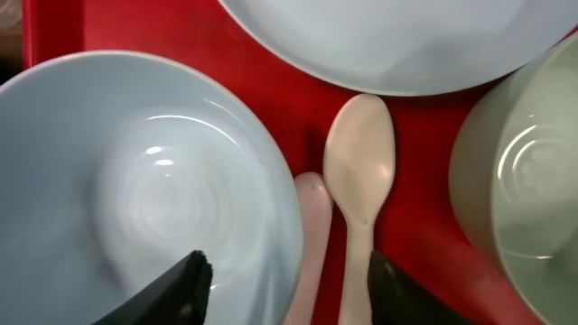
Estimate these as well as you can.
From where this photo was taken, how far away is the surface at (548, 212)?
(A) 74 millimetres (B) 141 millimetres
B
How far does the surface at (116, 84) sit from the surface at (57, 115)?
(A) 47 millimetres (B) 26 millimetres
B
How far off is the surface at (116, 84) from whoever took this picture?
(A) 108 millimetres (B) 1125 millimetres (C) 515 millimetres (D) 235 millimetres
A
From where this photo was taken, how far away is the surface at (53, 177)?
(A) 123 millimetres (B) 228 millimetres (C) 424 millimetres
A
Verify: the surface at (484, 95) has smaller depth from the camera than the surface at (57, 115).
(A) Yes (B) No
B
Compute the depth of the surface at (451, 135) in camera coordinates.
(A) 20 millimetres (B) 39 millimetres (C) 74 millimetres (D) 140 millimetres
D
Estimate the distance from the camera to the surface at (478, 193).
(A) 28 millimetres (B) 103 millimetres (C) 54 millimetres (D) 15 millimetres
B
